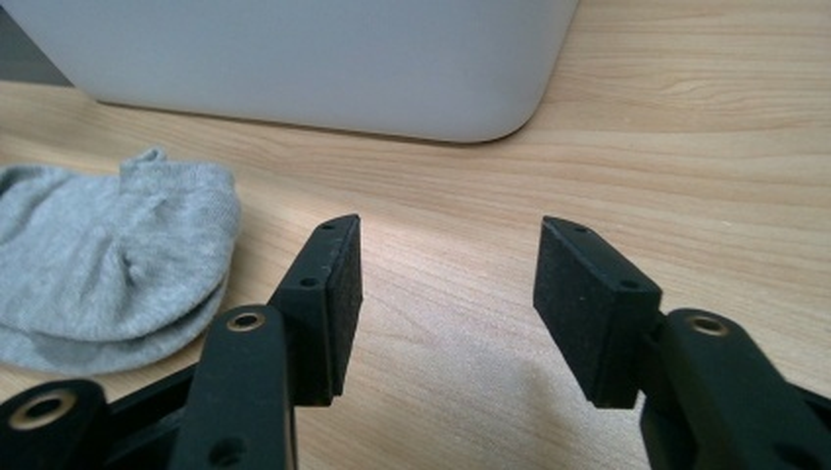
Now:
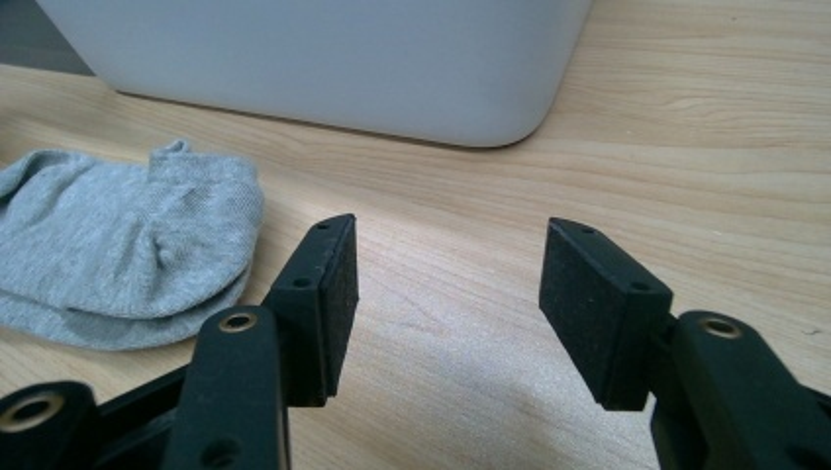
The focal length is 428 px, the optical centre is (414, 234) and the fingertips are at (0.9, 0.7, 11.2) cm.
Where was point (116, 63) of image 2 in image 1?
[95, 72]
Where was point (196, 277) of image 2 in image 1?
[169, 293]
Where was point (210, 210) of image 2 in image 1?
[183, 221]
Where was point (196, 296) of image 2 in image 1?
[168, 314]
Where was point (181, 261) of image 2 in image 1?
[152, 277]
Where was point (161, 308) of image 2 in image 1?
[130, 329]
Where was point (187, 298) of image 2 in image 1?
[157, 317]
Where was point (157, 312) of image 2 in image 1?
[126, 333]
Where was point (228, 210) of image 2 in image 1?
[201, 221]
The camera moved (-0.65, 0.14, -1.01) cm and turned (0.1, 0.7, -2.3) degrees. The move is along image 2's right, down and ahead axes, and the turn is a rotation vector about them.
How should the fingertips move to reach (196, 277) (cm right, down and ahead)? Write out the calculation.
Match in image 1: (169, 293)
Lens distortion: small
Without the rotation = (169, 293) rotated by (-0.1, -0.7, 2.3) degrees = (160, 284)
Parallax in x = 160 - 196 = -36 px
Pixels from centre = 160 - 414 = -254 px
Depth = (focal length × move right - pixels from centre × move ahead) / parallax = (428 × (-0.65) - (-254) × (-1.01)) / (-36) = (-278.2 - 256.54) / (-36) = -534.74 / (-36) = 14.9 cm
Right of the camera = (x - centre x) × depth / focal length = (196 - 414) × 14.9 / 428 = -7.6 cm
Down from the camera = (y - centre y) × depth / focal length = (277 - 234) × 14.9 / 428 = 1.5 cm
From the fingertips = (right, down, depth) - fingertips = (-7.6, 1.5, 14.9) - (0.9, 0.7, 11.2) = (-8.5, 0.8, 3.7) cm
Is that point where the fingertips would close? no
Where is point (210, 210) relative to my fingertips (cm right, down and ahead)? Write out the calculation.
Match in image 1: (183, 221)
Lens distortion: small
Without the rotation = (183, 221) rotated by (-0.1, -0.7, 2.3) degrees = (177, 212)
Parallax in x = 177 - 210 = -33 px
Pixels from centre = 177 - 414 = -237 px
Depth = (focal length × move right - pixels from centre × move ahead) / parallax = (428 × (-0.65) - (-237) × (-1.01)) / (-33) = (-278.2 - 239.37) / (-33) = -517.57 / (-33) = 15.7 cm
Right of the camera = (x - centre x) × depth / focal length = (210 - 414) × 15.7 / 428 = -7.5 cm
Down from the camera = (y - centre y) × depth / focal length = (210 - 234) × 15.7 / 428 = -0.9 cm
From the fingertips = (right, down, depth) - fingertips = (-7.5, -0.9, 15.7) - (0.9, 0.7, 11.2) = (-8.4, -1.6, 4.5) cm
Is that point where the fingertips would close? no
